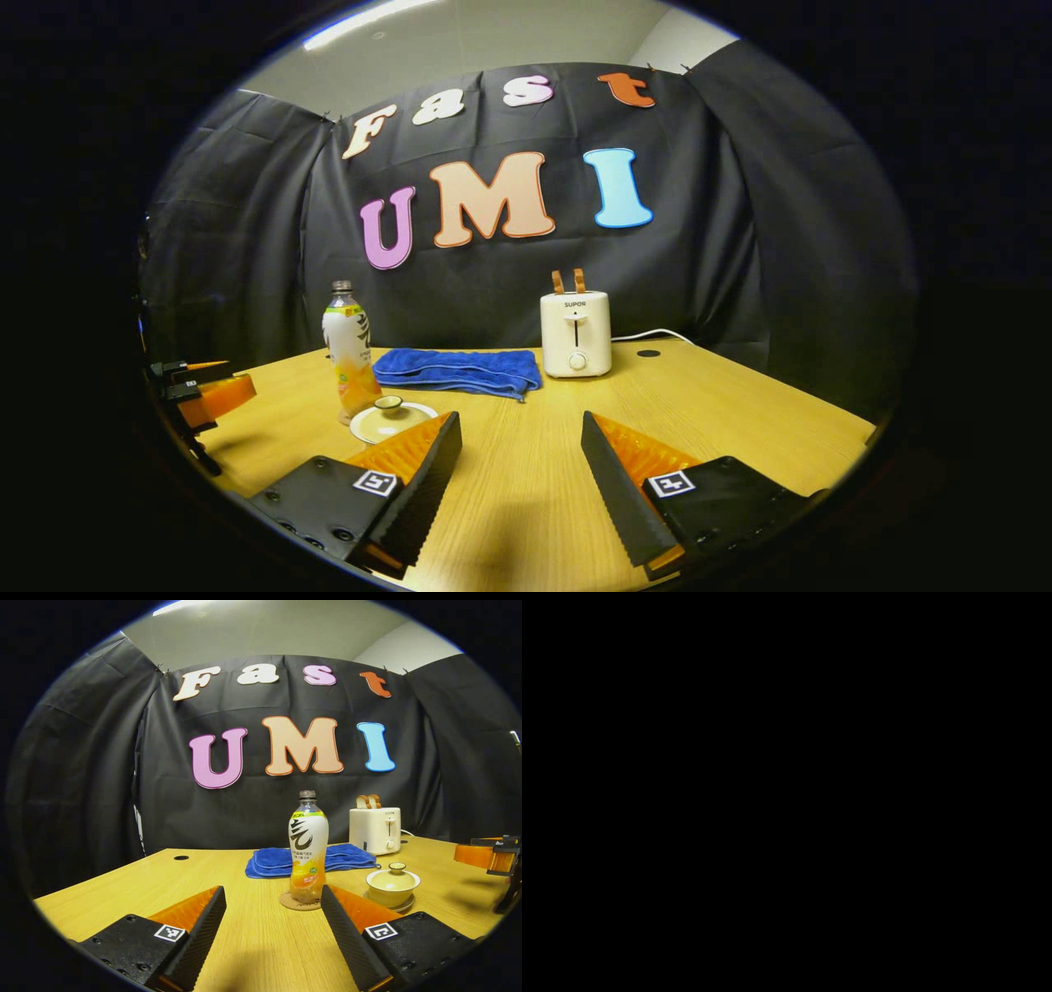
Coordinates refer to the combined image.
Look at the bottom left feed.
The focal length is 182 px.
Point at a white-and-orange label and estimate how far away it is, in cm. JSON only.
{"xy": [307, 851], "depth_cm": 24.9}
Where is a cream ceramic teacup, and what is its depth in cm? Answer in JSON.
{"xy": [393, 884], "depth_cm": 19.5}
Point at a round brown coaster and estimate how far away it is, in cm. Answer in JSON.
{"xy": [292, 902], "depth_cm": 26.7}
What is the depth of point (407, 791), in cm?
73.6
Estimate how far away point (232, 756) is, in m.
0.749
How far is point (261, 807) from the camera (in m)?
0.751
